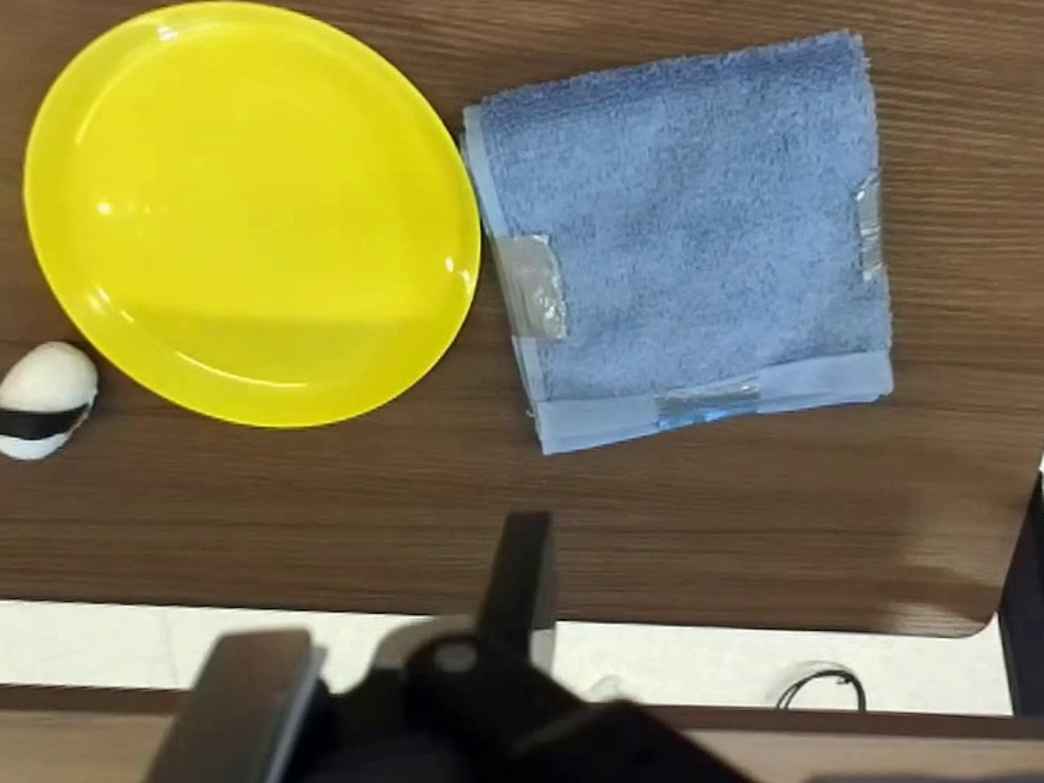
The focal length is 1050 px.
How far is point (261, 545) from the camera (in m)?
0.534
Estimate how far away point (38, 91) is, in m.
0.426
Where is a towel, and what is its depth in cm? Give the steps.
Pixel: (677, 172)
Opposite edges: (500, 275), (876, 212)
Span in pixels = √((876 − 500)² + (275 − 212)²) = 381 px
Actual span ≈ 16.4 cm
Depth = focal length × actual span / span in pixels = 1050 × 16.4 / 381 = 45.2 cm
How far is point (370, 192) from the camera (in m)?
0.453
